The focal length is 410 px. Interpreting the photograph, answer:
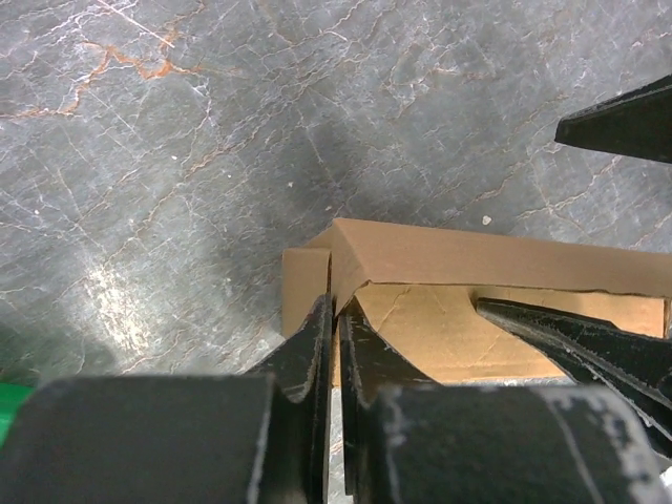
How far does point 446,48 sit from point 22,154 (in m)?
0.246

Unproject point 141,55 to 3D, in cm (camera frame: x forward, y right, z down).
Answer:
(20.8, -10.3, -10.1)

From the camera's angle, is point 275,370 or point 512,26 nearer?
point 275,370

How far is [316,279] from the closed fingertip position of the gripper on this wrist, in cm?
2.0

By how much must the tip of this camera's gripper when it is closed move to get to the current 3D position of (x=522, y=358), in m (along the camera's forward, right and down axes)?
(0.030, 0.081, 0.027)

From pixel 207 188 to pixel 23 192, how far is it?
0.084 m

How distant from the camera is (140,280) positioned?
21.2cm

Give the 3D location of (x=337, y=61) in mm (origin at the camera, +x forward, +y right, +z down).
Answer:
(241, -3, -113)

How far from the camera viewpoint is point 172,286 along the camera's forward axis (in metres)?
0.218

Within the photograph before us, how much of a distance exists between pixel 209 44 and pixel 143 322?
15.1cm

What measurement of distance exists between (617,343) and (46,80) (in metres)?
0.257

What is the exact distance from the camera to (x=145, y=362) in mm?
215

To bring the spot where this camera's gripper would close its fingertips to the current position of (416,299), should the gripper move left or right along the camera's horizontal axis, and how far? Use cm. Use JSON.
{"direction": "right", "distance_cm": 3.0}

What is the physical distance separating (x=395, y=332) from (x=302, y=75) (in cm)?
15.9

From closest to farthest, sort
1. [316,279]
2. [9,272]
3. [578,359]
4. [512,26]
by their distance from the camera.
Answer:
[578,359] < [316,279] < [9,272] < [512,26]

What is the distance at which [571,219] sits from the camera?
30.5 centimetres

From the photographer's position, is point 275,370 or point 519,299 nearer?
point 275,370

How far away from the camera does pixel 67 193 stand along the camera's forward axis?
0.200 meters

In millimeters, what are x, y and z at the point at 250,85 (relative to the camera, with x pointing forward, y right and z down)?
(226, -51, -92)

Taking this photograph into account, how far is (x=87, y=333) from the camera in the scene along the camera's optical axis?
0.675 feet

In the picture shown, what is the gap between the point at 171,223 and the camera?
21.6cm

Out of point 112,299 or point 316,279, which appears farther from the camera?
point 112,299

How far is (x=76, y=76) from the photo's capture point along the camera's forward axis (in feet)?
0.652

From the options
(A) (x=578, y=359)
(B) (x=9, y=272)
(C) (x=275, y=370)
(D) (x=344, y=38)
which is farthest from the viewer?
(D) (x=344, y=38)

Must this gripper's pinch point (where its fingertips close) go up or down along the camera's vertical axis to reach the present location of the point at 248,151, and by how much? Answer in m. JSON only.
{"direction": "up", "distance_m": 0.075}

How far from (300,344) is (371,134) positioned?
18.1cm

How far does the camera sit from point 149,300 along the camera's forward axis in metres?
0.214
